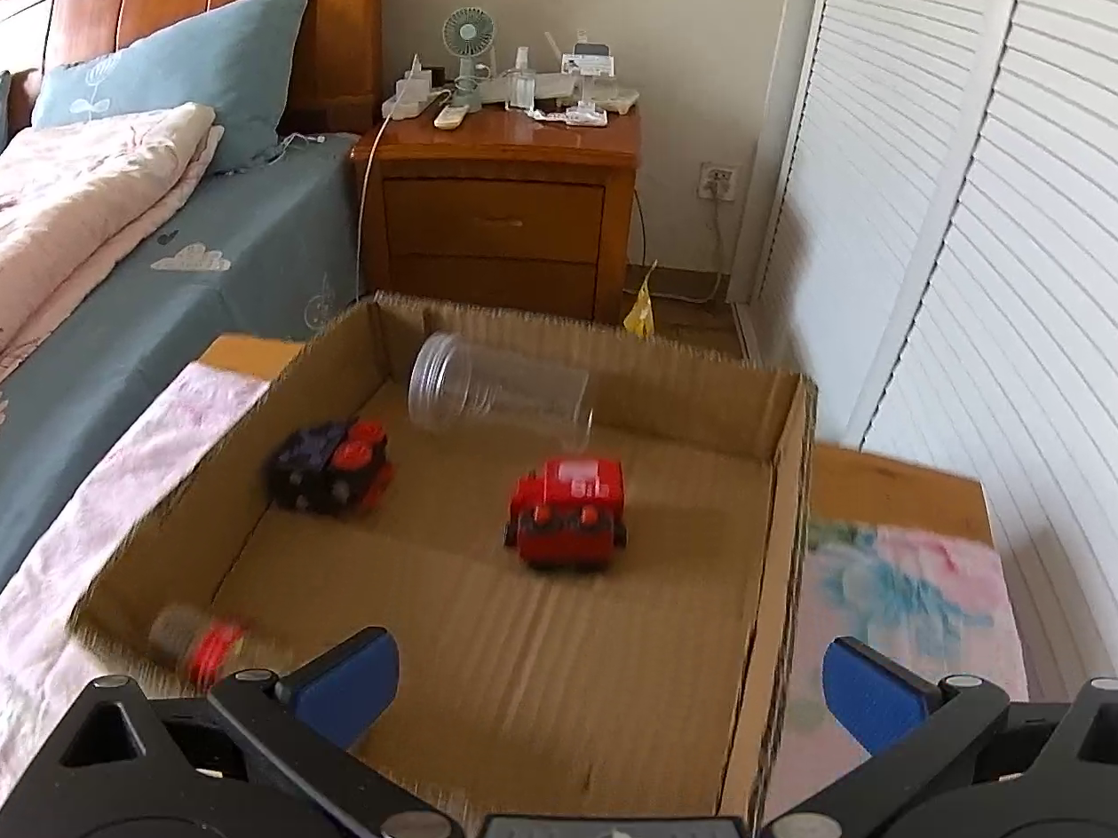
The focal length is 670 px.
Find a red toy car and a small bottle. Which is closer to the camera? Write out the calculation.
Red toy car: at (564, 510), depth ≈ 29.1 cm
Small bottle: at (519, 82), depth ≈ 105.4 cm
Comparison: 29.1 < 105.4
Answer: red toy car
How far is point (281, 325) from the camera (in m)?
0.85
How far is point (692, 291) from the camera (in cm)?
155.8
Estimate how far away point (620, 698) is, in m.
0.26
